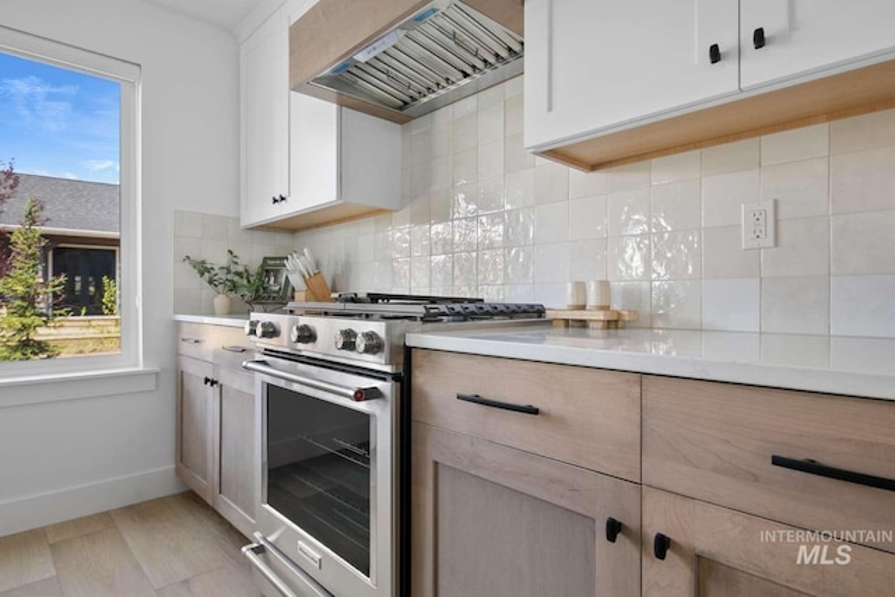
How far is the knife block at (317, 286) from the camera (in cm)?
237.7
